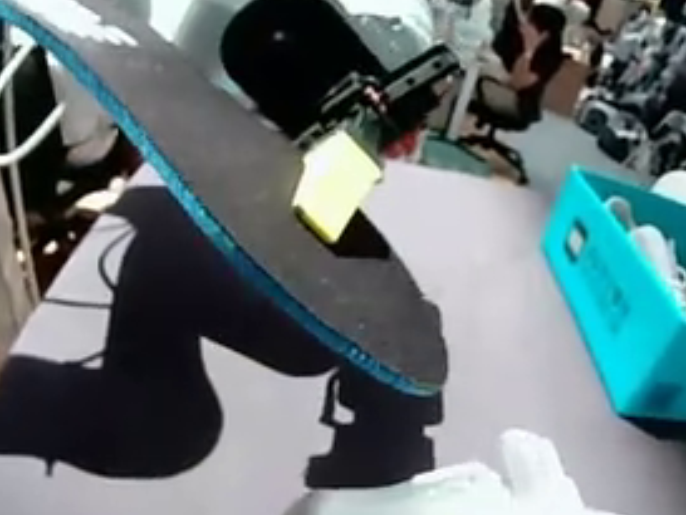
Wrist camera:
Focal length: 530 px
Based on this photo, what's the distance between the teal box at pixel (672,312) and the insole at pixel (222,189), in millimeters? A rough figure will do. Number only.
452

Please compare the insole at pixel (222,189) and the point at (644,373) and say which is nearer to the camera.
insole at pixel (222,189)

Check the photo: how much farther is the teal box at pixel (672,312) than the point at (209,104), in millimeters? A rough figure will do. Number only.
253

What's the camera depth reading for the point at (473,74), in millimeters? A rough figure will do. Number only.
2563

